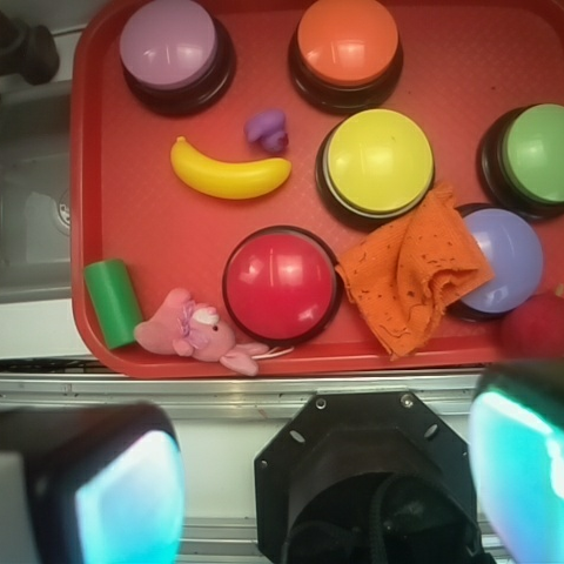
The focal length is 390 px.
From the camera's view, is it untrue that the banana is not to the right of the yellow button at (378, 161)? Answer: no
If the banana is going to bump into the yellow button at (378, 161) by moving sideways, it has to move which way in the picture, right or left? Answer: right
